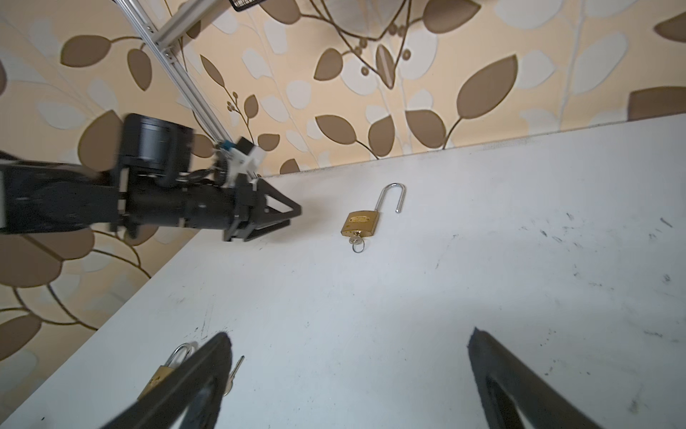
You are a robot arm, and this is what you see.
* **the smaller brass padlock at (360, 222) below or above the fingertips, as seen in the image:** Above
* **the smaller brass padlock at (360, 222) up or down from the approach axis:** Down
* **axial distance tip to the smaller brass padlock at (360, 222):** 286 millimeters
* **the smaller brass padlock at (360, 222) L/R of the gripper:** Right
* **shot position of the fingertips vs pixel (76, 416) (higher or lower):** Higher
